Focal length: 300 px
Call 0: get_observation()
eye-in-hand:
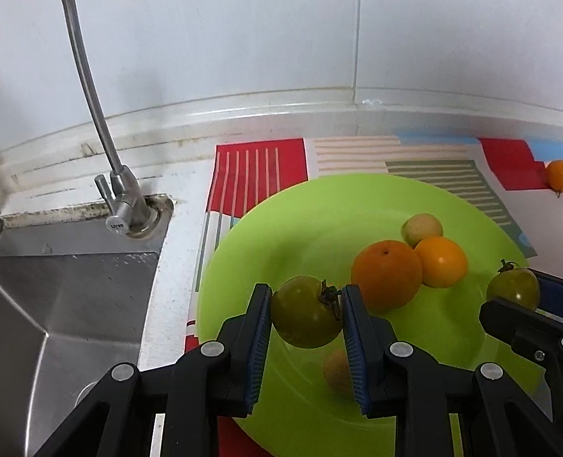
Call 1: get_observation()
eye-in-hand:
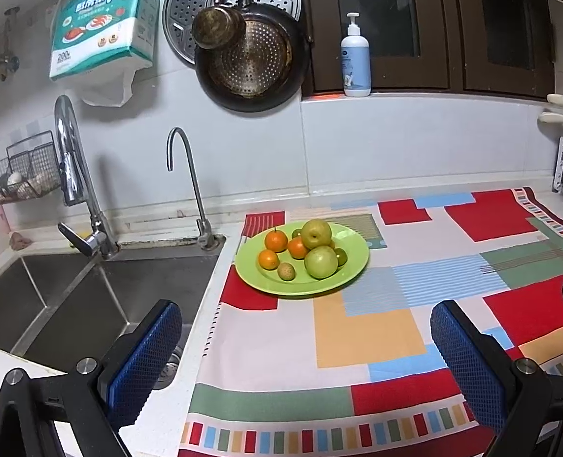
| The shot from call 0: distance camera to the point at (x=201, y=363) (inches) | 3.0 |
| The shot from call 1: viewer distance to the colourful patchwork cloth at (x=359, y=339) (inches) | 13.5 |
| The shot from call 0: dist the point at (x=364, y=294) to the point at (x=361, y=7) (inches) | 9.9 |
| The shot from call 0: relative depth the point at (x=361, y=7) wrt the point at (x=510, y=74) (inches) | -1.3 |
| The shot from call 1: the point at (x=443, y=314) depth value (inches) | 3.7 |
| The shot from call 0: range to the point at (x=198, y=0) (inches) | 8.3 |
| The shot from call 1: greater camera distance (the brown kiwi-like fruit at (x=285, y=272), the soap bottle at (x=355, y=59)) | soap bottle |
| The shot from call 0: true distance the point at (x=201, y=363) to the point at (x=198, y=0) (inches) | 11.2 |
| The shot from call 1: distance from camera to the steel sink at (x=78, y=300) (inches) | 20.1 |
